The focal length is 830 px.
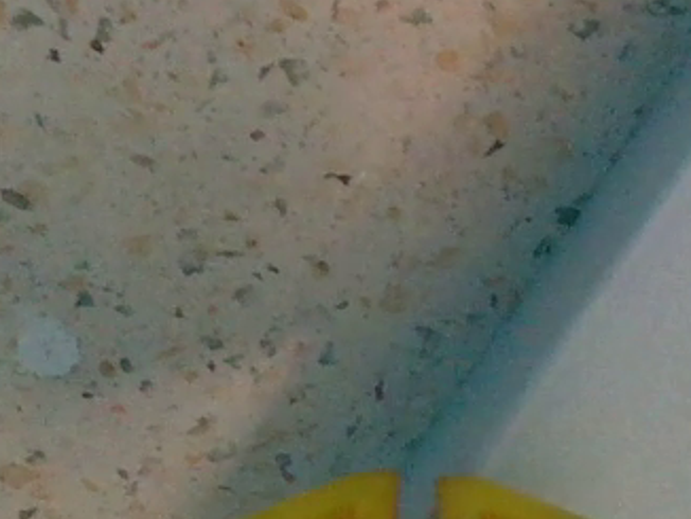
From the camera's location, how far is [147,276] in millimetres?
108

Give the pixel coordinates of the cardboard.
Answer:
[414, 509]

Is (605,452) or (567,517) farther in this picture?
(605,452)

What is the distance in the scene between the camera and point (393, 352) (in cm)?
11.8

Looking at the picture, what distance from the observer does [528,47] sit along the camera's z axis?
0.351 feet

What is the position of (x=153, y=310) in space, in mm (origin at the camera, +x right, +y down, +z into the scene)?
(-25, 6, 110)

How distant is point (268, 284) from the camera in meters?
0.111

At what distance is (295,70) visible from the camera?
102mm

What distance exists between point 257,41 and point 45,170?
0.030 metres

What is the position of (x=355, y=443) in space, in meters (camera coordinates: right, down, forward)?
(0.002, 0.027, 0.122)

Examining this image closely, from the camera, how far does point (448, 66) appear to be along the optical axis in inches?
4.17

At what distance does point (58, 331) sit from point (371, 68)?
0.052 m

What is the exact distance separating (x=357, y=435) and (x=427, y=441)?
10 mm

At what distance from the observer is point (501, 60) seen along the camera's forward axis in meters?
0.107

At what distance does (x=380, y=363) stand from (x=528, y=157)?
1.41 inches

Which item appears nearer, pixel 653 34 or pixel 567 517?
pixel 567 517

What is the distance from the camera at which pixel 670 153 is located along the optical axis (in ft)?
0.314
